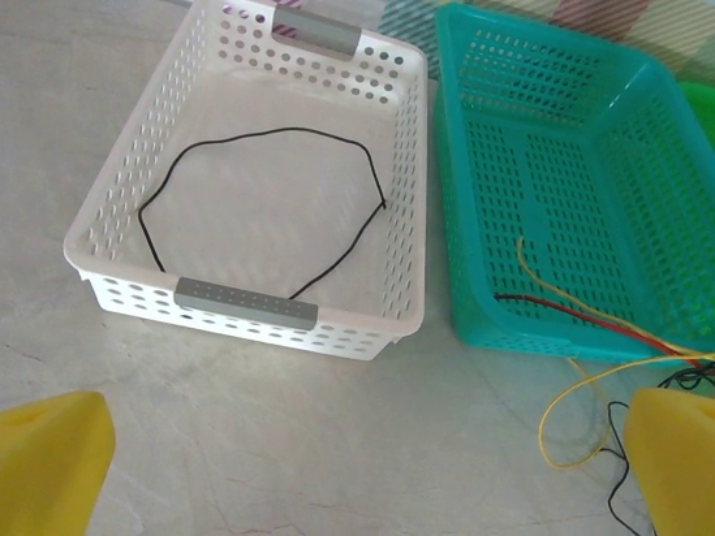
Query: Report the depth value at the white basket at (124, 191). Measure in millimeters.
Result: 337
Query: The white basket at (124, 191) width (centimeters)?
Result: 21.0
